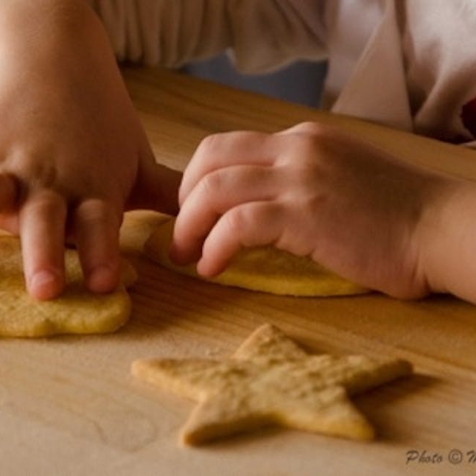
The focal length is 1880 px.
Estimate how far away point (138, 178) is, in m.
0.67
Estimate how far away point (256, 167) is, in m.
0.63
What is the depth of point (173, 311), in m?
0.61
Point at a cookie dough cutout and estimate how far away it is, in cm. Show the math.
Position in the image: (272, 387)
Edges: (131, 371), (408, 373)
Apparent span = sqrt((408 - 131)^2 + (373 - 371)^2) = 277 px
True span: about 8.2 cm
Distance = focal length * true span / apparent span = 1880 * 8.2 / 277 = 55.7 cm
